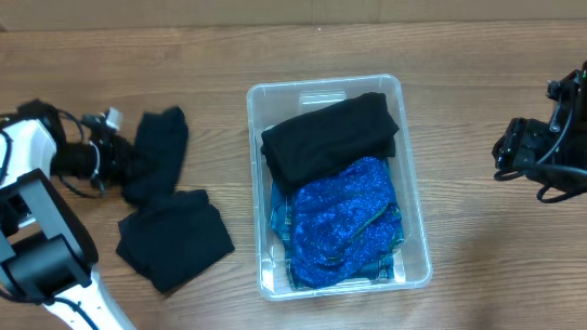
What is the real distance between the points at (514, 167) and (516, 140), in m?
0.041
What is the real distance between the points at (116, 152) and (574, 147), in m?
0.669
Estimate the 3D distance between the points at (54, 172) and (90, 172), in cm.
5.5
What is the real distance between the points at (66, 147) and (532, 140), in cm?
67.9
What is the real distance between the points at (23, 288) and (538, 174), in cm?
60.8
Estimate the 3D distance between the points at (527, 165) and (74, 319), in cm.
57.2
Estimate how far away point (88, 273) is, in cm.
56.8
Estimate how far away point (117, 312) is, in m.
0.640
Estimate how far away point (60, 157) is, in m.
0.769
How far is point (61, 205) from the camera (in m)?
0.552
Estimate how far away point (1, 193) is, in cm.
54.1
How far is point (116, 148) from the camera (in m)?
0.819
